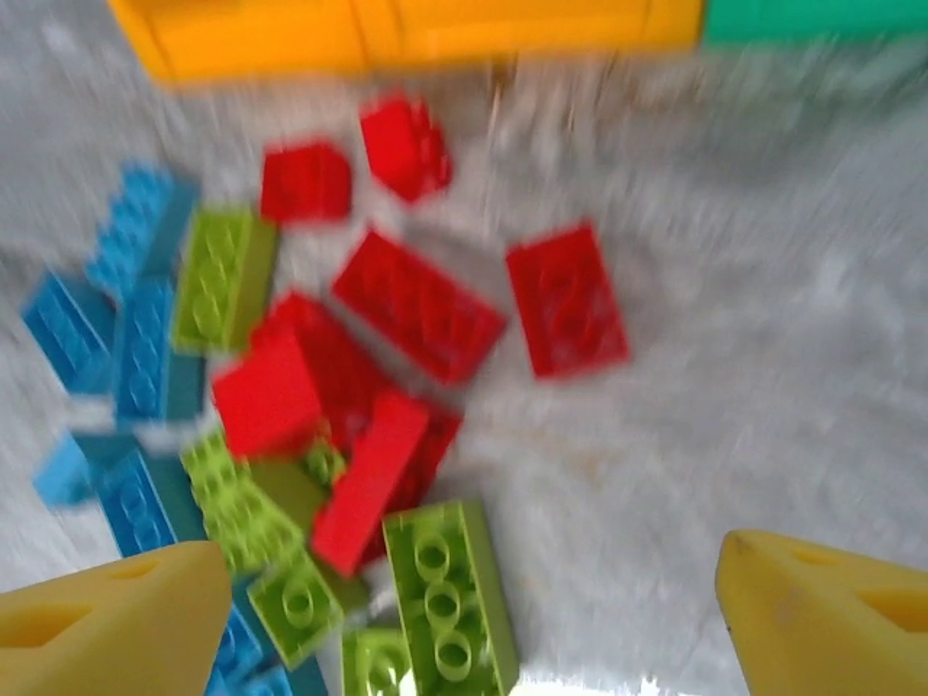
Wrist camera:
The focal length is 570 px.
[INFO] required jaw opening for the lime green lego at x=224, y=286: 3.9 cm
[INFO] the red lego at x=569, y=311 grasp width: 3.2 cm
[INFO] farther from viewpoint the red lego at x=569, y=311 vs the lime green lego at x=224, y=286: The lime green lego
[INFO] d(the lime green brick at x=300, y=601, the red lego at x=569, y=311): 14.9 cm
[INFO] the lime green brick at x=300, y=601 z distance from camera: 21.6 cm
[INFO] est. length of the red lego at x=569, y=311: 4.6 cm
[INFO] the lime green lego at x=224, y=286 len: 6.1 cm
